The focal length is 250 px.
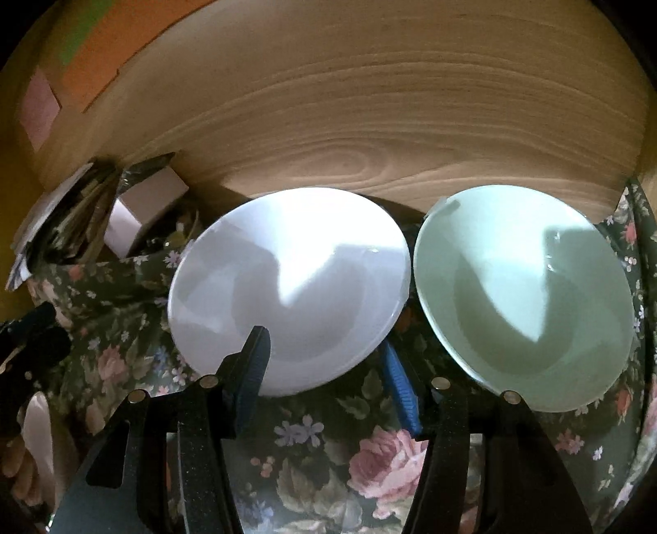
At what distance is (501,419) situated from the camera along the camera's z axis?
52 millimetres

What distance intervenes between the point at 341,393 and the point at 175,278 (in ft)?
0.415

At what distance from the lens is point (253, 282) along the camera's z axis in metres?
0.182

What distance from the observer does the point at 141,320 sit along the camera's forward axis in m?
0.207

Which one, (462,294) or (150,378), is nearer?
(462,294)

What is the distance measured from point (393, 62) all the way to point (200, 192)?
20.0cm

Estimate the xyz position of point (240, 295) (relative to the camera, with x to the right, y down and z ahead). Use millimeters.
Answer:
(-59, 17, 175)

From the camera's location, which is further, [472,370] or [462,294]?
[462,294]

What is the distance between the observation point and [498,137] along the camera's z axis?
124 mm

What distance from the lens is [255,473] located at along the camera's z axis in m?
0.111

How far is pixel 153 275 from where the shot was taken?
0.173 metres

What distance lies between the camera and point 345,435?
0.117 meters

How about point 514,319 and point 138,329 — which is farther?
point 138,329

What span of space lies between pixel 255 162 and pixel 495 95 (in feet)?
0.606

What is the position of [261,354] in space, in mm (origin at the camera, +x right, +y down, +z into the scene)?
(-25, 34, 100)

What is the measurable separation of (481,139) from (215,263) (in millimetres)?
209

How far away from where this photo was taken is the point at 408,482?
91 millimetres
